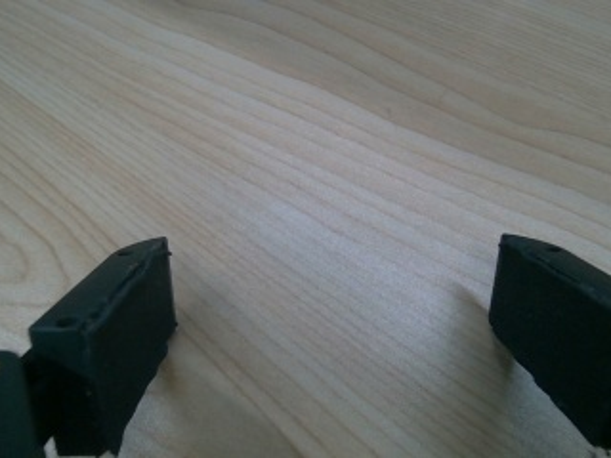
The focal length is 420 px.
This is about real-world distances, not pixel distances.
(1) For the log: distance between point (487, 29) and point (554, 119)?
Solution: 47 millimeters
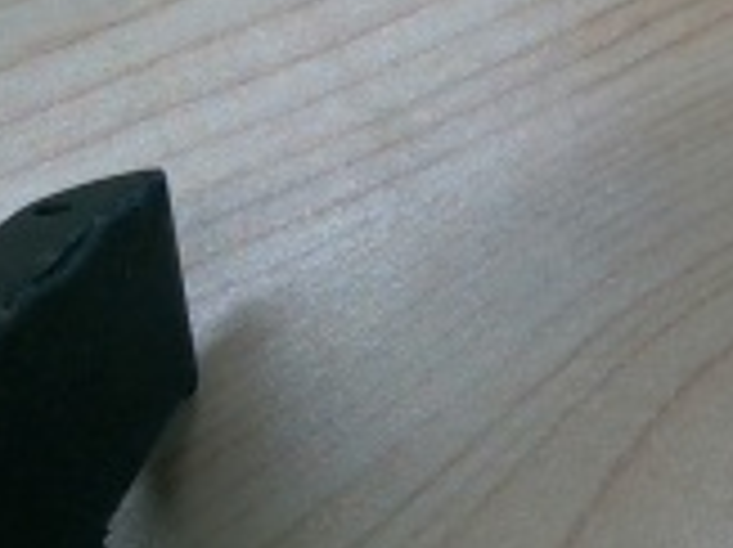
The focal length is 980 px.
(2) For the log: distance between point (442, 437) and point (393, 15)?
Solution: 51 millimeters
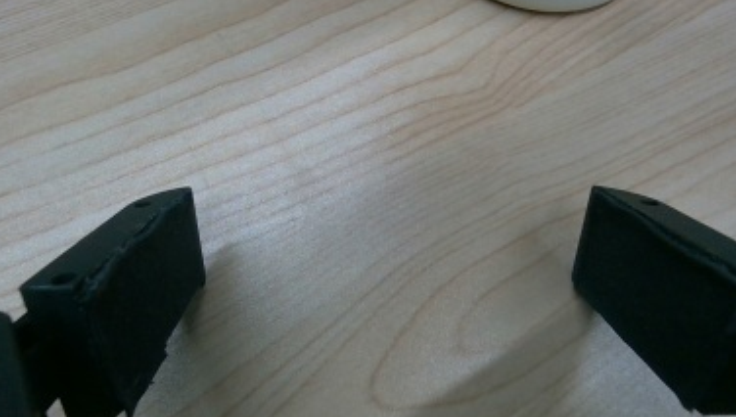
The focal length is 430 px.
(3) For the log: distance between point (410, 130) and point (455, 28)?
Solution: 40 millimeters
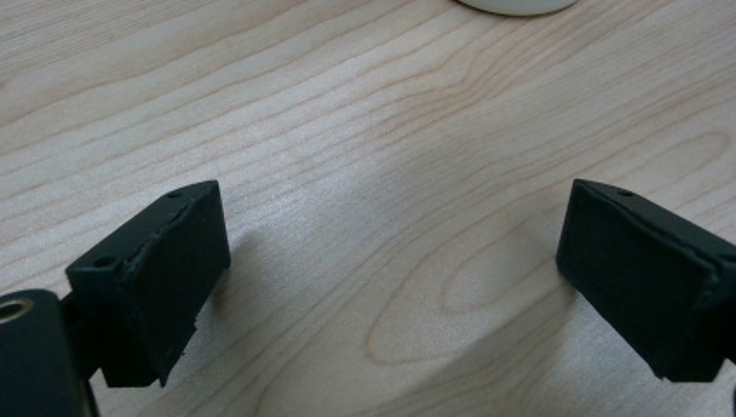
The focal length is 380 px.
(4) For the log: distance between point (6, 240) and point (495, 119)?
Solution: 143 millimeters
